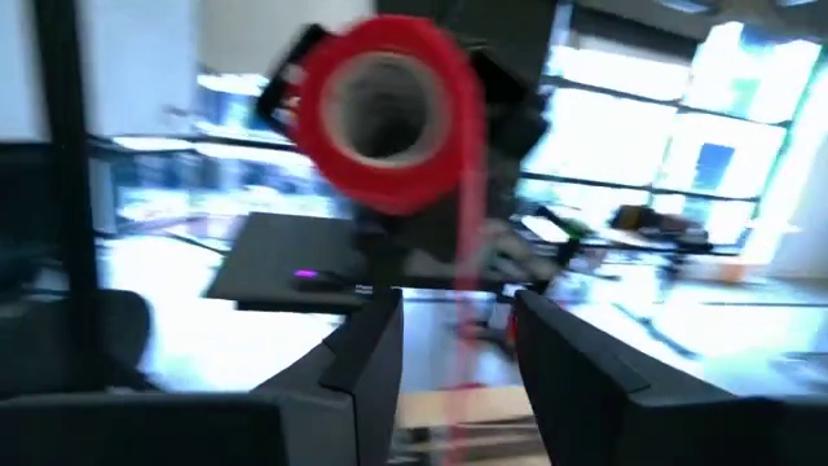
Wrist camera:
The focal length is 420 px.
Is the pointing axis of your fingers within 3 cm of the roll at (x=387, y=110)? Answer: No.
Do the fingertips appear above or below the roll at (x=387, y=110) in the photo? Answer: Below.
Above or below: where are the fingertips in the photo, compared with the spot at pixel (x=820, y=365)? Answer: Above.
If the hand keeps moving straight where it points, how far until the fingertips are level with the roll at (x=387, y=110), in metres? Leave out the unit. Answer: 0.043
